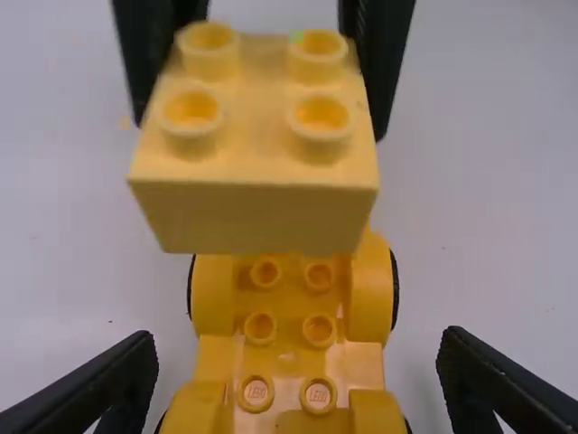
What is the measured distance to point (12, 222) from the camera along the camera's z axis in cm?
14.5

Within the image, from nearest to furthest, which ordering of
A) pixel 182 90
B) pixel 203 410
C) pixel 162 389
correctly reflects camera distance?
1. pixel 182 90
2. pixel 203 410
3. pixel 162 389

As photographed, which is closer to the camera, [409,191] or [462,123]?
[409,191]

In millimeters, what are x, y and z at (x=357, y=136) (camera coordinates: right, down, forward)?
(8, -12, 50)

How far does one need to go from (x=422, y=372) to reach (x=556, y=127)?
144mm

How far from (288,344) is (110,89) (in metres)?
0.175

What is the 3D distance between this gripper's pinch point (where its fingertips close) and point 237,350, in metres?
0.016

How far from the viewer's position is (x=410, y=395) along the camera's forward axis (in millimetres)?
110

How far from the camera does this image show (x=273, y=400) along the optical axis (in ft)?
0.276

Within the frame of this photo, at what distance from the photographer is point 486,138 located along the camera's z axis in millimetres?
170

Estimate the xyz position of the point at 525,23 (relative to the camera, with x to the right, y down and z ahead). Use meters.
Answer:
(0.148, -0.127, 0.227)

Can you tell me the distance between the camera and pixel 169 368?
0.114m

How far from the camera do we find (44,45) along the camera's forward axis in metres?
0.214

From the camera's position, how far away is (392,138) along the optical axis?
0.559 ft

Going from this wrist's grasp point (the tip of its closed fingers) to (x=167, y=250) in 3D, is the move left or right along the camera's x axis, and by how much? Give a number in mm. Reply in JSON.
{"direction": "left", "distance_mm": 21}

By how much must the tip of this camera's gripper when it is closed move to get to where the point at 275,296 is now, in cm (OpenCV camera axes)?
(-0.6, -1.3, 0.5)

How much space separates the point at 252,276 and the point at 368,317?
3.3 centimetres

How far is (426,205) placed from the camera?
0.149 m

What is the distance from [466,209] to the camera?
0.148m

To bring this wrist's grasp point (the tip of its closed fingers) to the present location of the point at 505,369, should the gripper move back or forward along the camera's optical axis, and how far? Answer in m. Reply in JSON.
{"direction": "back", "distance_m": 0.026}

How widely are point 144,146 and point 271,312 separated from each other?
0.205 feet

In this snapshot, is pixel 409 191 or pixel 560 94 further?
pixel 560 94

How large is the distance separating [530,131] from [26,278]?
23.1cm

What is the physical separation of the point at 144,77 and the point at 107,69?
180 mm

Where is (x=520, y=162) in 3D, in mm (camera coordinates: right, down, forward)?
(104, -27, 162)

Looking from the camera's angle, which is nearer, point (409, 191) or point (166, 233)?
point (166, 233)

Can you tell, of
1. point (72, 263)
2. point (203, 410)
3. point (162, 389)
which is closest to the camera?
point (203, 410)
